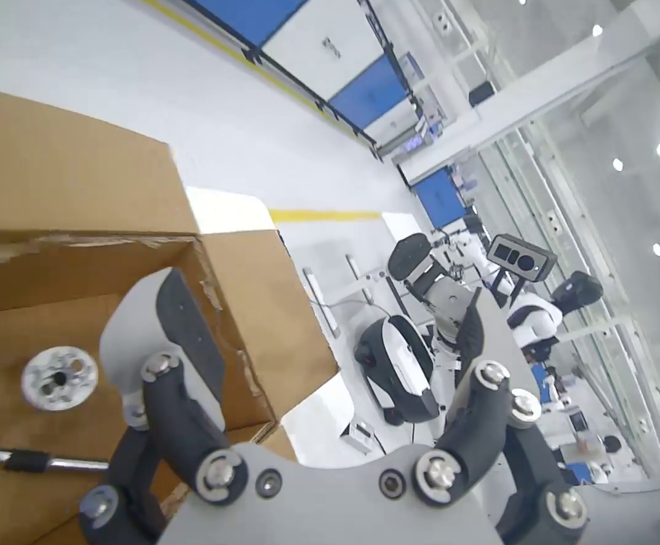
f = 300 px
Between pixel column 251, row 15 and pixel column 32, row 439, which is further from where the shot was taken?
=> Pixel column 251, row 15, it's more distant.
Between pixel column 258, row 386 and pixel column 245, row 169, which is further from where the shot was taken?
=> Pixel column 245, row 169, it's more distant.
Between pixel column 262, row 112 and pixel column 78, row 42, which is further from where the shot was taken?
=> Pixel column 262, row 112, it's more distant.
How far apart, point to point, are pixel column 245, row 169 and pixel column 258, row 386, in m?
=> Roughly 1.83 m.
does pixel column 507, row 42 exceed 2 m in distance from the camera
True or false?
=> True.
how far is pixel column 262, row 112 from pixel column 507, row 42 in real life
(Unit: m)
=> Approximately 4.85 m.
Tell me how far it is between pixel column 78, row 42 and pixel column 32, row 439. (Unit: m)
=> About 1.72 m, straight-line.
